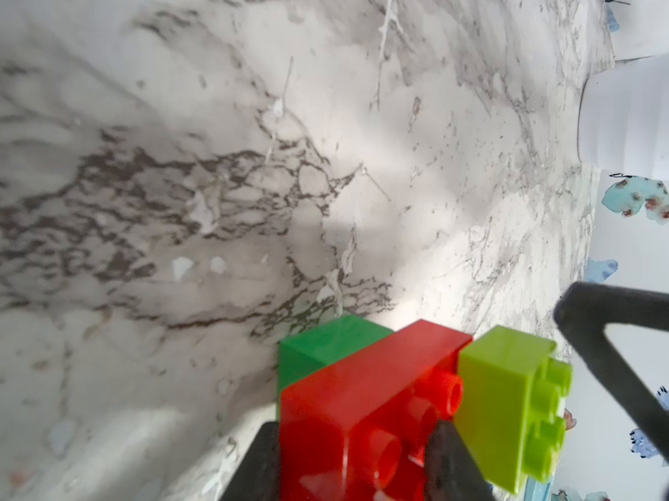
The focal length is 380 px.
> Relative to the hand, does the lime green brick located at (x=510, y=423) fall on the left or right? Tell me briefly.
I'd say right.
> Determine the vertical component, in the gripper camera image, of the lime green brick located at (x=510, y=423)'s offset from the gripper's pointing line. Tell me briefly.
Offset is 0.008 meters up.
